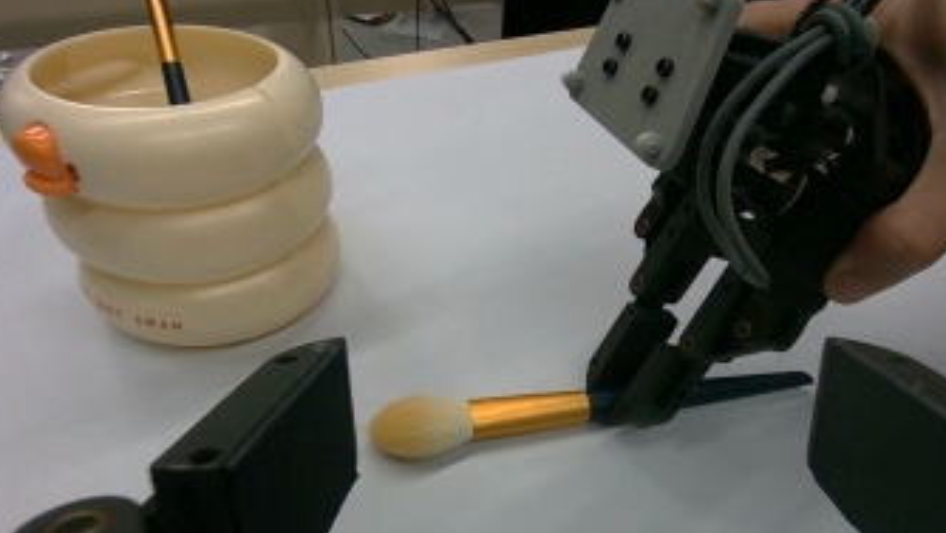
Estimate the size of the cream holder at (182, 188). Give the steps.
Actual span ≈ 12.9 cm
Edge pixels: (148, 28), (190, 343)
Apparent span = sqrt((190 - 148)^2 + (343 - 28)^2) = 318 px
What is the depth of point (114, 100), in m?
0.248
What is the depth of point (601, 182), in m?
0.392
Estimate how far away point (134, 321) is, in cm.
23.1
